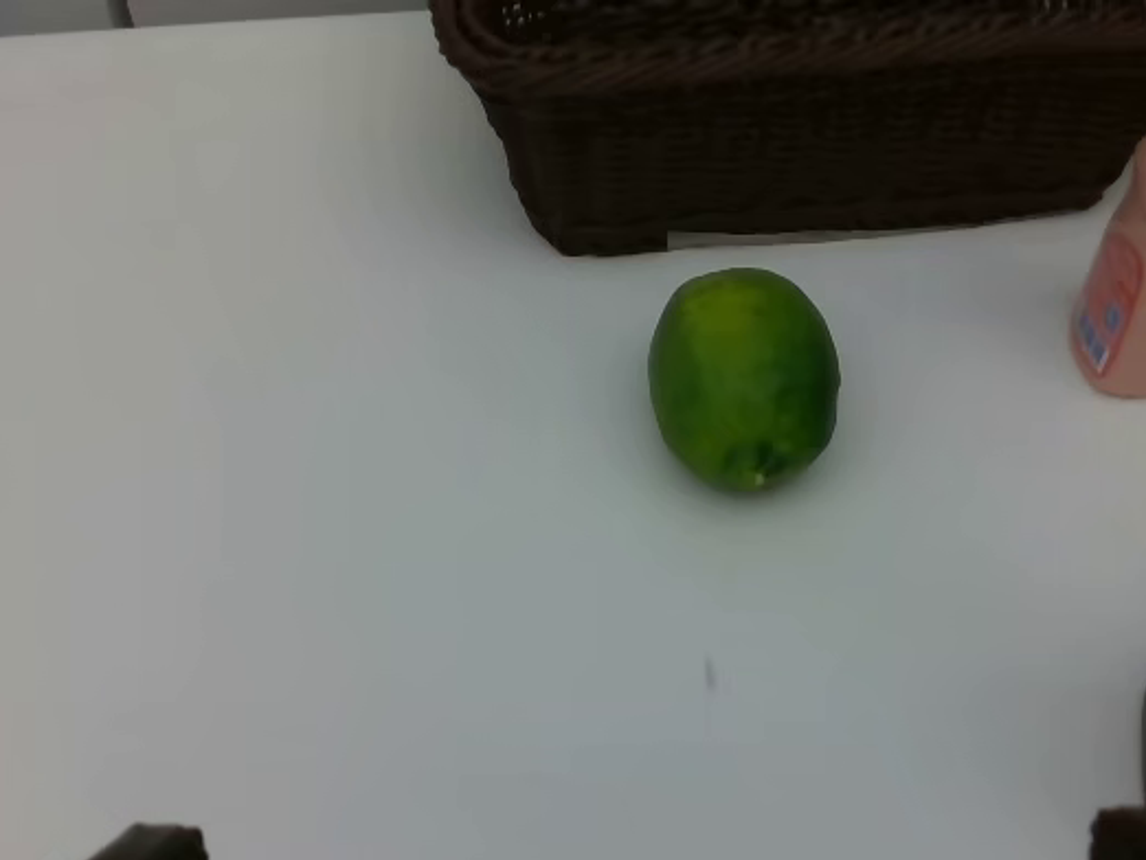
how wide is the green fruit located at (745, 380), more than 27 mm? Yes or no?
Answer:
yes
